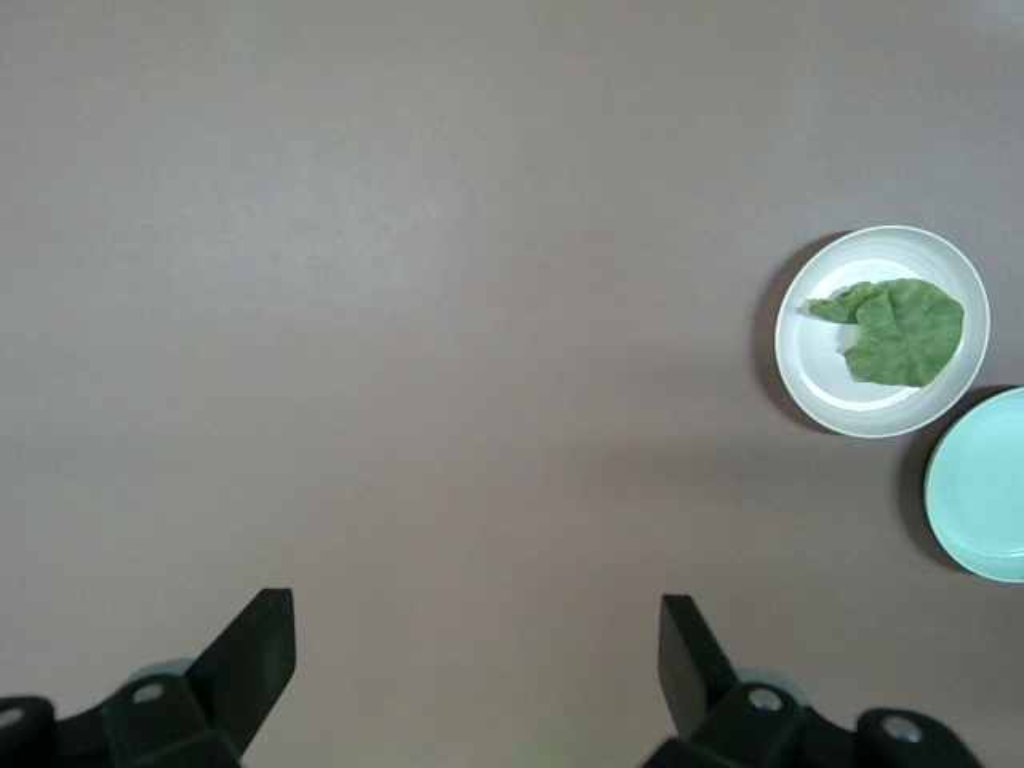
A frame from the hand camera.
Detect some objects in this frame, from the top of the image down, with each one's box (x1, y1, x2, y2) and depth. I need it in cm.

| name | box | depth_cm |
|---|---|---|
| white bowl | [774, 226, 990, 438] | 59.3 |
| green lettuce leaf | [810, 278, 963, 387] | 58.0 |
| turquoise plate | [925, 389, 1024, 582] | 60.9 |

